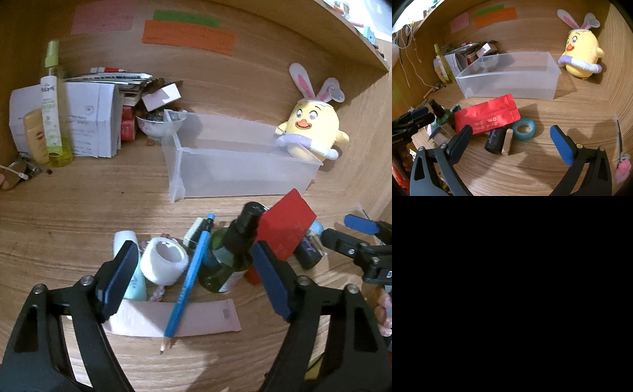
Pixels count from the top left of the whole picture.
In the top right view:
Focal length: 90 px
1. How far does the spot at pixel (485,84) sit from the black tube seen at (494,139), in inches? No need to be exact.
approximately 5 in
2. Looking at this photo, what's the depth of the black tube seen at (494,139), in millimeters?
approximately 133 mm
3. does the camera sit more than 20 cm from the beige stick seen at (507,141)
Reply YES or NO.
NO
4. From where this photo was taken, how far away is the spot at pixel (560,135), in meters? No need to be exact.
approximately 0.08 m
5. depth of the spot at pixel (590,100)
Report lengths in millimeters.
approximately 182 mm
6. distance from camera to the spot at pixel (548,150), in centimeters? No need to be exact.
approximately 13 cm
